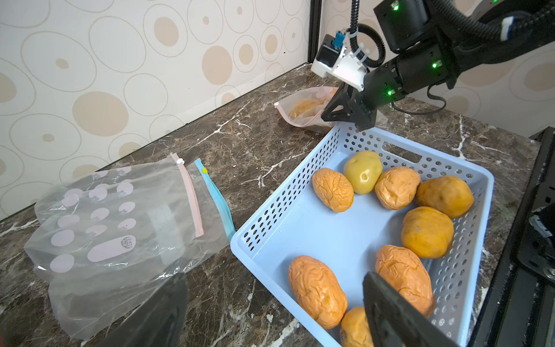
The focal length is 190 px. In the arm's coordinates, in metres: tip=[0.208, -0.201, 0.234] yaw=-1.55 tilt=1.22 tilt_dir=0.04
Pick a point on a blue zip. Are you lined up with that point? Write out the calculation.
Blue zip: pixel (216, 198)
Where the gripper would land if it went straight down: (286, 334)
Gap right in the picture ≈ -0.137 m
Gap up in the picture ≈ 0.213 m
Picture right, in the arm's axes = (cos(yaw), sin(yaw)) = (cos(-1.55), sin(-1.55)) = (0.021, -1.000)
Picture up, in the arm's axes = (-sin(yaw), cos(yaw)) = (1.000, 0.021)
Move = gap right × picture right + gap up × picture up = -0.137 × (0.021, -1.000) + 0.213 × (1.000, 0.021) = (0.210, 0.141) m
Target = tip + move = (0.208, -0.201) + (0.210, 0.141) = (0.418, -0.060) m
Distance to move = √(0.210² + 0.141²) = 0.253 m
Lined up (within 0.02 m)? 0.253 ≥ 0.02, so no
